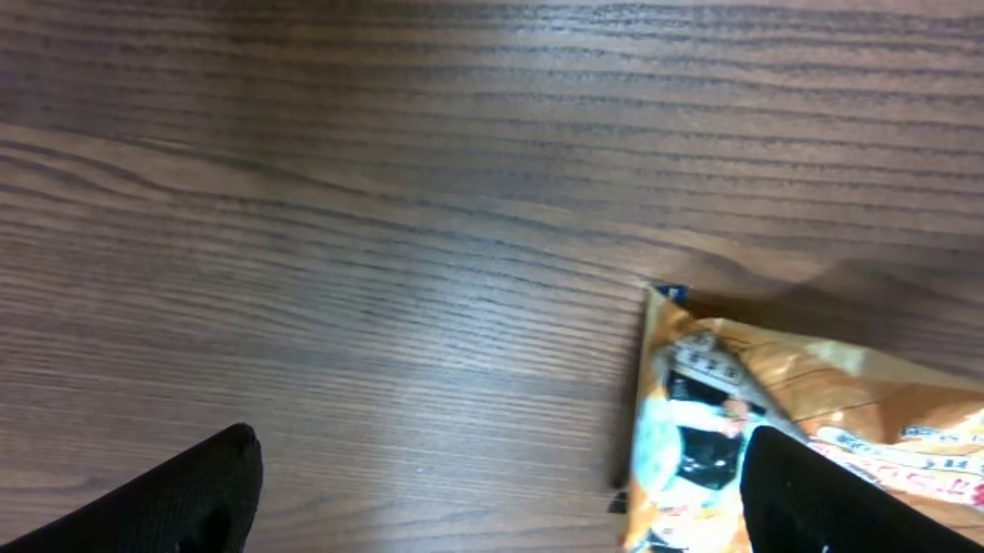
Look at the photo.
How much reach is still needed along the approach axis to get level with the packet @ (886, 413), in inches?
Something like 2.2 inches.
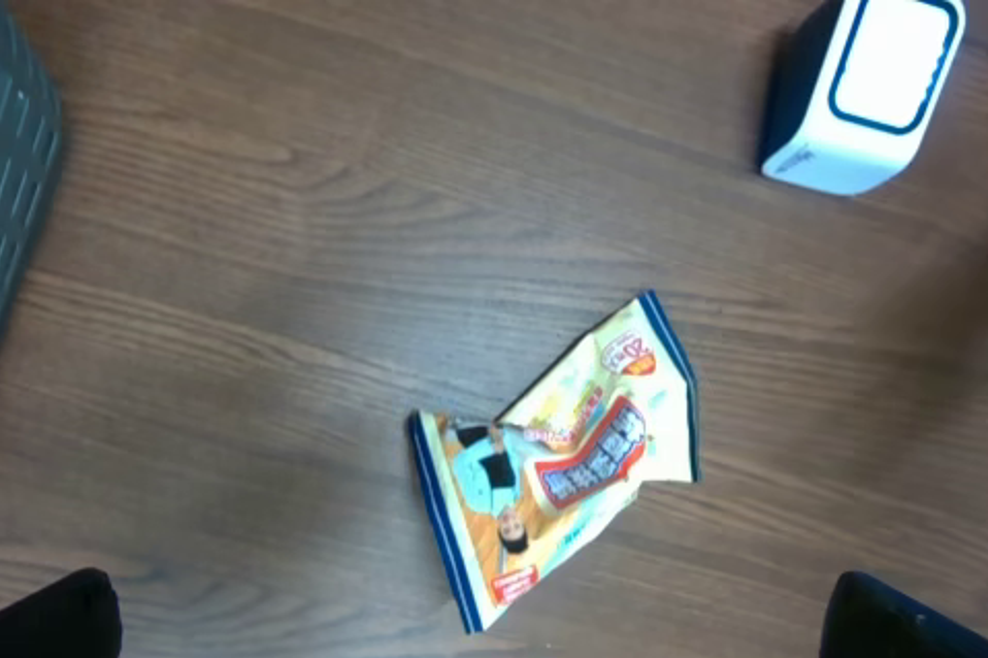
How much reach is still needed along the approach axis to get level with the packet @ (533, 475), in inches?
Something like 10.8 inches.
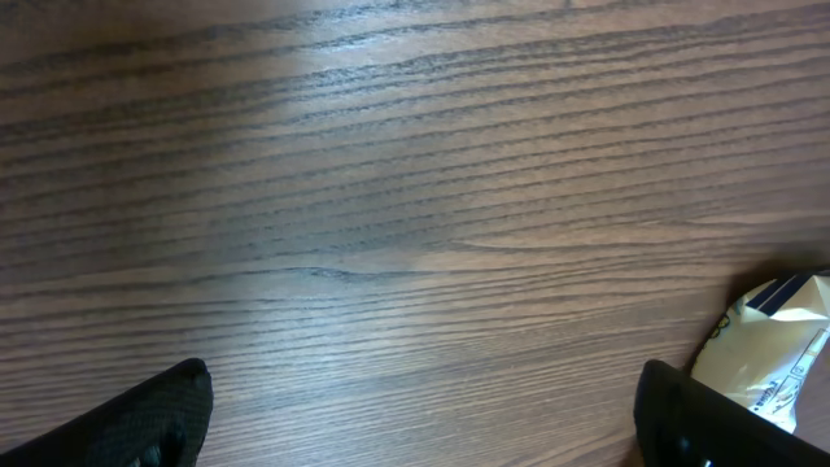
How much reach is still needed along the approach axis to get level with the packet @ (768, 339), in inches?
Something like 5.5 inches.
